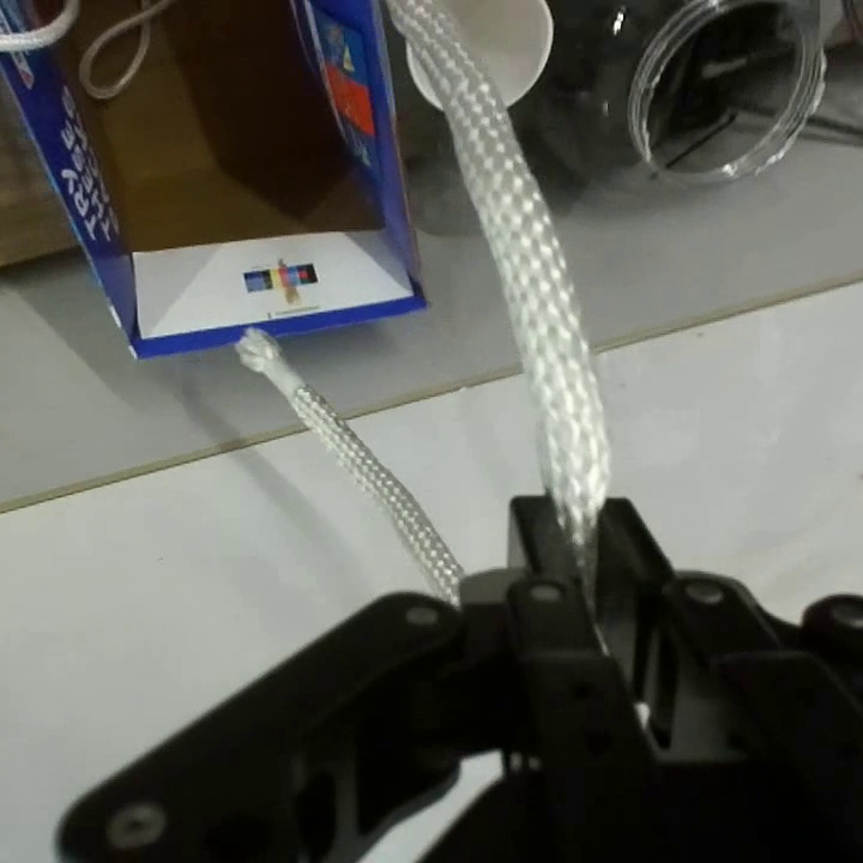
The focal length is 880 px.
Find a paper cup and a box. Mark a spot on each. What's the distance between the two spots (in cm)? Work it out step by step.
Paper cup: pixel (505, 49), depth: about 56.5 cm
Box: pixel (223, 172), depth: about 64.9 cm
Offset across the image: about 20.7 cm
Depth offset = 64.9 - 56.5 = 8.4 cm
Distance = sqrt(offset across the image^2 + depth offset^2) = sqrt(20.7^2 + 8.4^2) = 22.3 cm
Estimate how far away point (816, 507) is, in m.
0.442
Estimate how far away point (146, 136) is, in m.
0.625
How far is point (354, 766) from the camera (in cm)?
10.7
